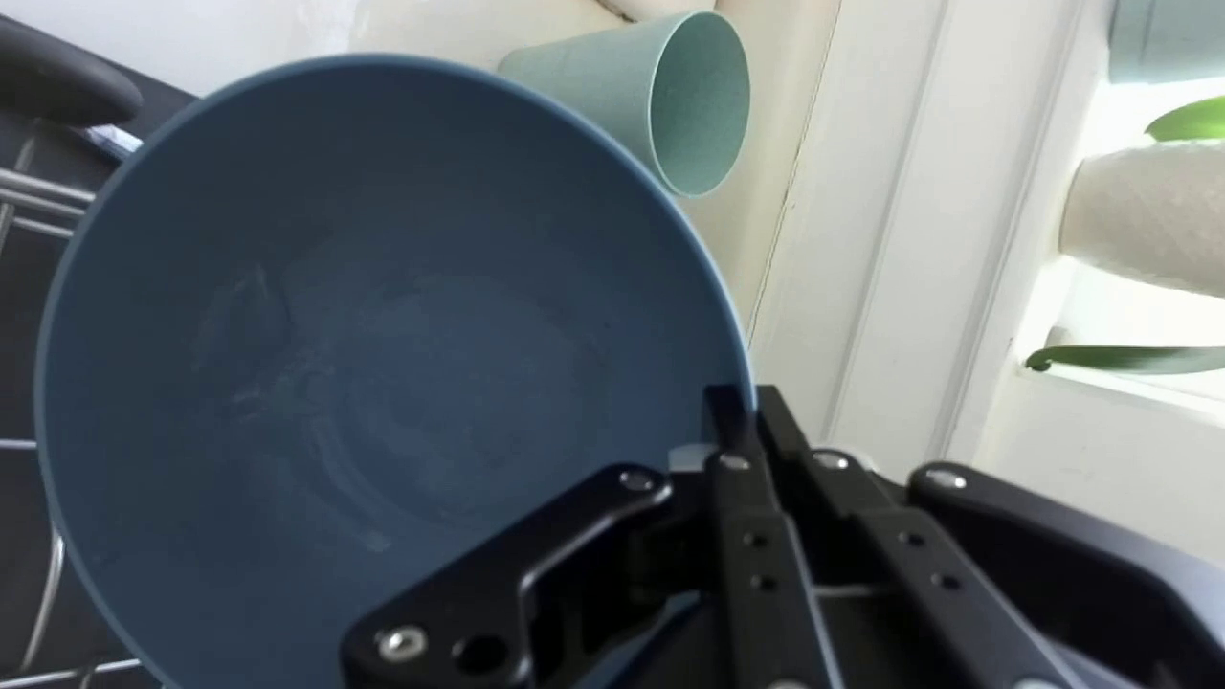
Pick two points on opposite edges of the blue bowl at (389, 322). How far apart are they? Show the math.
Physical span: about 15.1 cm
Edges: (64, 532), (625, 152)
Span in pixels = sqrt((625 - 64)^2 + (532 - 152)^2) = 678 px
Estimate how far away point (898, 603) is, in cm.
8.8
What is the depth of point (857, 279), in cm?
46.6
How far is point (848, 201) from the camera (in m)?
0.474
